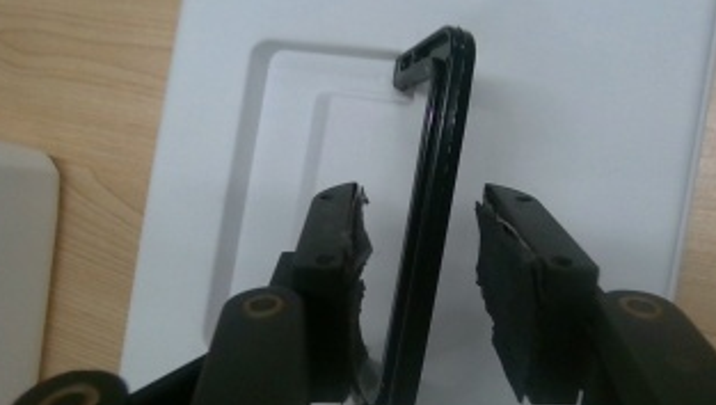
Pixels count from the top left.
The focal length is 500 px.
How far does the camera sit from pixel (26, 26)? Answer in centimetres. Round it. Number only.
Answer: 23
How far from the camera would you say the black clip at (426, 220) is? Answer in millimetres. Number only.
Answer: 117
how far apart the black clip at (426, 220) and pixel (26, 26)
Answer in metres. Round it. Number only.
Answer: 0.22
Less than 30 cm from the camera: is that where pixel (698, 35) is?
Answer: Yes
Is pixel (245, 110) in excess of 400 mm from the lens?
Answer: No
